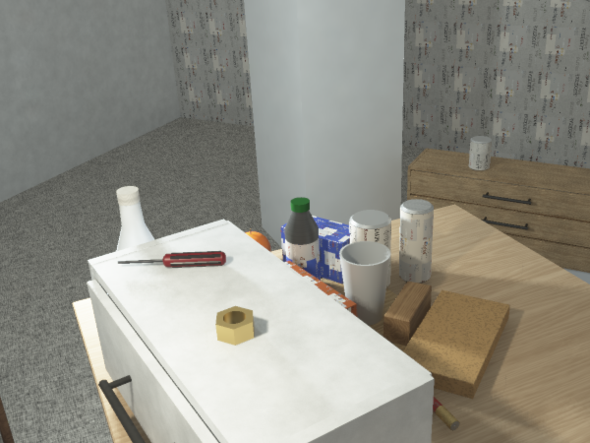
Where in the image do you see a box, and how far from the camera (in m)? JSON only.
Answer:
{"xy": [458, 341], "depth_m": 0.938}

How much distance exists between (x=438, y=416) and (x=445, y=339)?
5.13 inches

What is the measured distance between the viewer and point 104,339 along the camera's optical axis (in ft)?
2.88

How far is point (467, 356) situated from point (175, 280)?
39.8 cm

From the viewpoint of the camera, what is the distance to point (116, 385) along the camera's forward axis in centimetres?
79.3

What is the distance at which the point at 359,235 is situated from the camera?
1.07 meters

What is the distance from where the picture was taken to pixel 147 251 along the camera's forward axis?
0.90 m

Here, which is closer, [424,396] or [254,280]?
[424,396]

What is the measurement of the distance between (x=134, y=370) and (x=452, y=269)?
60.6 cm

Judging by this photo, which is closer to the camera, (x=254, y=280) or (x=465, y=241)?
(x=254, y=280)

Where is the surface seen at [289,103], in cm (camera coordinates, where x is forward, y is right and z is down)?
(258.9, -2.0, -44.6)

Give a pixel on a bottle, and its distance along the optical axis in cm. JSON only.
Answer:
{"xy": [303, 237], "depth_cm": 106.5}

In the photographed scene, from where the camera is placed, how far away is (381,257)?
102.8 cm

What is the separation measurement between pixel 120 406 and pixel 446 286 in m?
0.58

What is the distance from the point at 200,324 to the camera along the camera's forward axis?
745mm

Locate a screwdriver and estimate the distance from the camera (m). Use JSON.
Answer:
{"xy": [187, 259], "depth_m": 0.851}

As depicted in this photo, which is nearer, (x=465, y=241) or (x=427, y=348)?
(x=427, y=348)

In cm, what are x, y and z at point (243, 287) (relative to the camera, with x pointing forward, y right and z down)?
(80.9, -6.1, 7.9)

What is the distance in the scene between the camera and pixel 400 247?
111.9 cm

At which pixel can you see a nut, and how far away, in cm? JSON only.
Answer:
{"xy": [235, 325], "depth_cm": 70.4}

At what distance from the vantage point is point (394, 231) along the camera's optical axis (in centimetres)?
130.4
